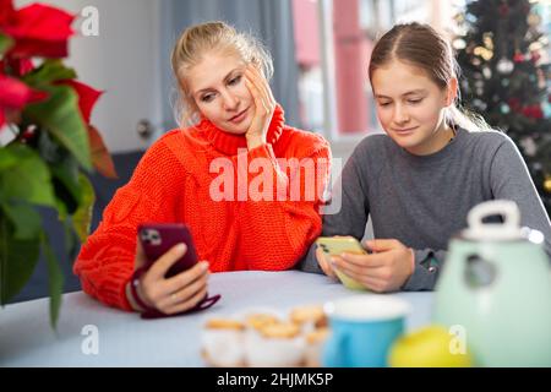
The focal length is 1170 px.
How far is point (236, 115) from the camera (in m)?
2.852
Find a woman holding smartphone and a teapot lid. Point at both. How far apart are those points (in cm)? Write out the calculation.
Woman holding smartphone: at (212, 181), depth ~ 293.4 cm
Teapot lid: at (494, 228), depth ~ 164.5 cm
Offset across the image ~ 47.2 cm
Depth offset = 293.4 - 164.5 = 128.9 cm
Straight-line distance = sqrt(offset across the image**2 + depth offset**2) = sqrt(47.2**2 + 128.9**2) = 137.3 cm
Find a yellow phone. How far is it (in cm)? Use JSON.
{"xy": [337, 251], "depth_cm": 233.1}
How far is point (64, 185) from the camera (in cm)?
188.0
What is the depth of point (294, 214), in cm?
280.2
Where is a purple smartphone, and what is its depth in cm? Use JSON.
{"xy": [165, 241], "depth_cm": 208.3}
